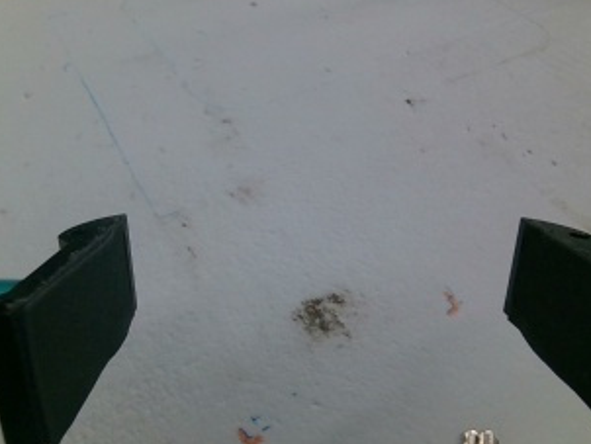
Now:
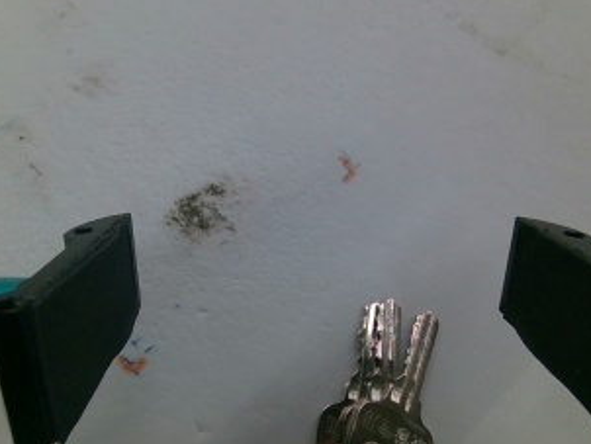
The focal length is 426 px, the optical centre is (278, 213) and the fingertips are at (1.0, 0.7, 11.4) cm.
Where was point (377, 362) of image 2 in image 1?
out of view
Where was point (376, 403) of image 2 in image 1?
out of view
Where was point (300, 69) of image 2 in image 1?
[414, 212]
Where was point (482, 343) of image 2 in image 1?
out of view
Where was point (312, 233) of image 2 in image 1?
[417, 354]
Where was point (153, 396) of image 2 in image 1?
out of view
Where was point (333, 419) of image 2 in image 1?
out of view
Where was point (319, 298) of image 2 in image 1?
[422, 415]
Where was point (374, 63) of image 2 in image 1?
[477, 219]
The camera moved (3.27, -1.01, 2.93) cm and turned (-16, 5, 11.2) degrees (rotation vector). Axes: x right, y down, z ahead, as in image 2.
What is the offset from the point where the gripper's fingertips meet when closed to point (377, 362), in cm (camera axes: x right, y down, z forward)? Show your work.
Same point in image 1: out of view, so can't triangulate
Estimated depth ≈ 12.9 cm
Right of the camera = (x - centre x) * depth / focal length = (377 - 278) * 12.9 / 426 = 3.0 cm
Down from the camera = (y - centre y) * depth / focal length = (362 - 213) * 12.9 / 426 = 4.5 cm
From the fingertips = (right, down, depth) - fingertips = (3.0, 4.5, 12.9) - (1.0, 0.7, 11.4) = (2.0, 3.8, 1.5) cm
Would the fingertips close on that exact spot? no
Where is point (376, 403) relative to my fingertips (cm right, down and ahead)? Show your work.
Same point in image 1: out of view, so can't triangulate
Estimated depth ≈ 12.1 cm
Right of the camera = (x - centre x) * depth / focal length = (376 - 278) * 12.1 / 426 = 2.8 cm
Down from the camera = (y - centre y) * depth / focal length = (403 - 213) * 12.1 / 426 = 5.4 cm
From the fingertips = (right, down, depth) - fingertips = (2.8, 5.4, 12.1) - (1.0, 0.7, 11.4) = (1.8, 4.7, 0.7) cm
Would the fingertips close on that exact spot? no
